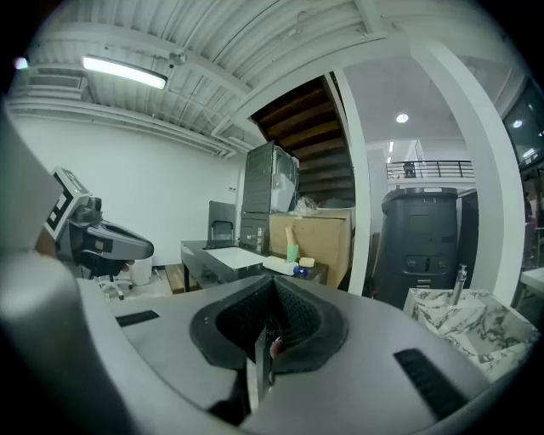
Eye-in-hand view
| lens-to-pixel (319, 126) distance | 5.6 ft |
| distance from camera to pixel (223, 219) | 9.0 ft |
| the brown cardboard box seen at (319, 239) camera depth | 2.3 ft |
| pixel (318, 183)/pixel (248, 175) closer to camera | pixel (248, 175) |
